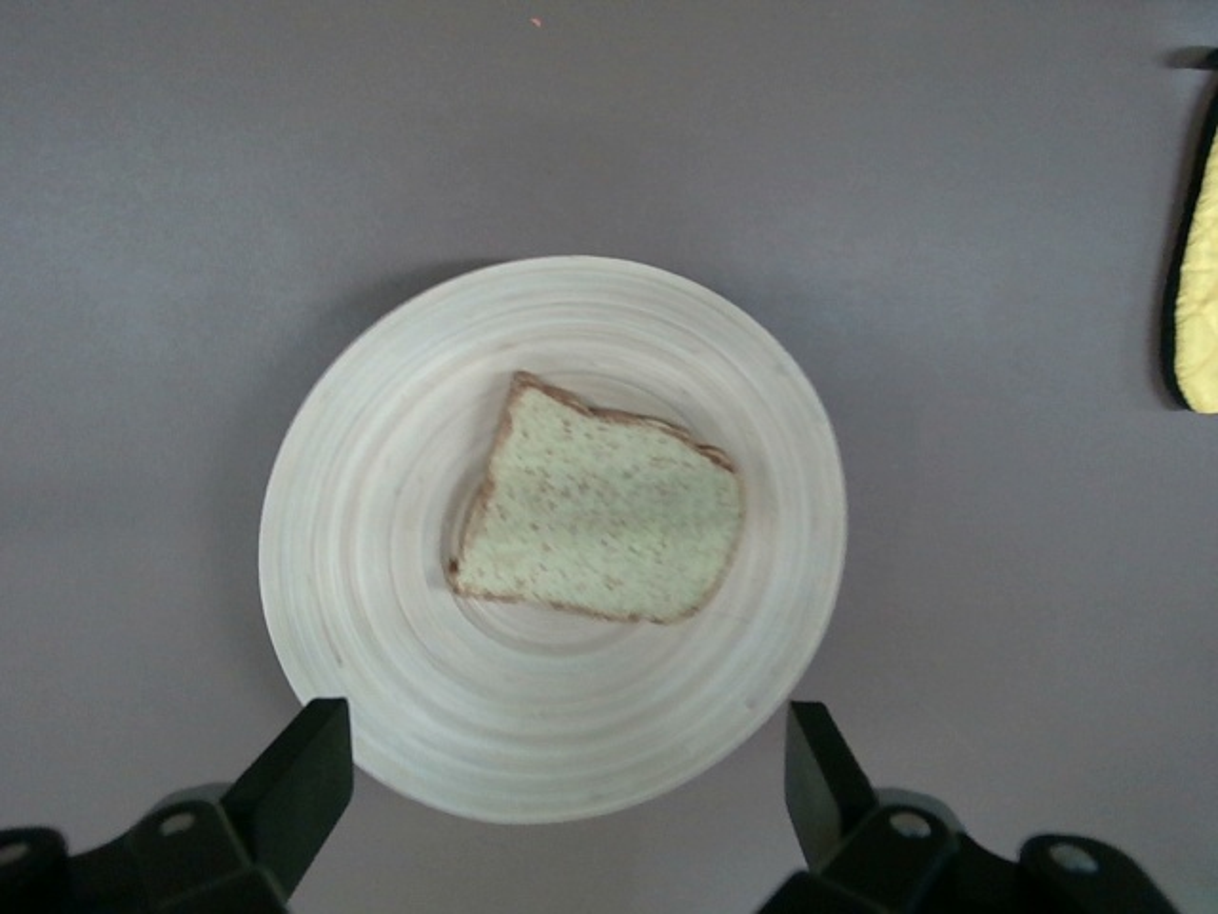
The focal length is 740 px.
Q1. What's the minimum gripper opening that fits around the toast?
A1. ~141 millimeters

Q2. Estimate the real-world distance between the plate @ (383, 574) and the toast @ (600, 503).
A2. ~115 millimeters

